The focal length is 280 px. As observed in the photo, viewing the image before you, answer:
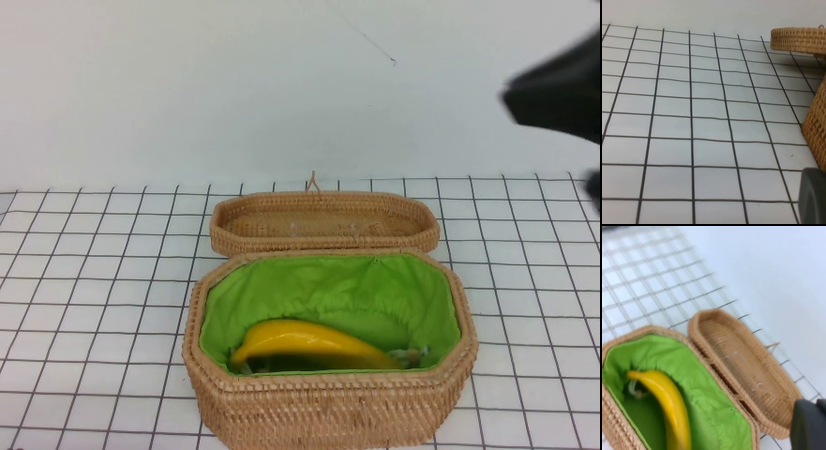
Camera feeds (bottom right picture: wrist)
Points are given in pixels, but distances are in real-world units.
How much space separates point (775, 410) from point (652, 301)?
356mm

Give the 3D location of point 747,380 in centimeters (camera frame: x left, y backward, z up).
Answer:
(-7.0, -59.1, -8.9)

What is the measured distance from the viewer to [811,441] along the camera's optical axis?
0.086m

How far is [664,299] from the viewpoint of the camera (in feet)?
2.147

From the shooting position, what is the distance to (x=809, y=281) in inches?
22.57

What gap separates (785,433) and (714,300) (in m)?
0.350

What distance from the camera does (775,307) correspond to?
0.655 metres

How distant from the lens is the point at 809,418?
9.9 cm

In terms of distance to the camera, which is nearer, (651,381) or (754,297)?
(651,381)

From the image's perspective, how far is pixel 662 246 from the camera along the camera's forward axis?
2.463ft

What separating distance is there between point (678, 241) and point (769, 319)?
337 mm

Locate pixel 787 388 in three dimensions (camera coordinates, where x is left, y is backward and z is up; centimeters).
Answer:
(-15.4, -60.5, -10.6)

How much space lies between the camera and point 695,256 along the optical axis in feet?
2.529

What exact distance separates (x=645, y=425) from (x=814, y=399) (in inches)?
14.50

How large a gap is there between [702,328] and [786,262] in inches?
8.77

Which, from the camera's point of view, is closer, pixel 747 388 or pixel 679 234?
pixel 747 388

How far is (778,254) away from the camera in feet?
1.990

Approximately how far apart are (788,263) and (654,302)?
0.301m

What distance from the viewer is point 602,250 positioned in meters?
0.674

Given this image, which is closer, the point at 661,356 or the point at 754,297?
the point at 661,356

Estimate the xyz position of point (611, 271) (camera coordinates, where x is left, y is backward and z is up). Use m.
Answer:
(0.239, -0.650, 0.156)
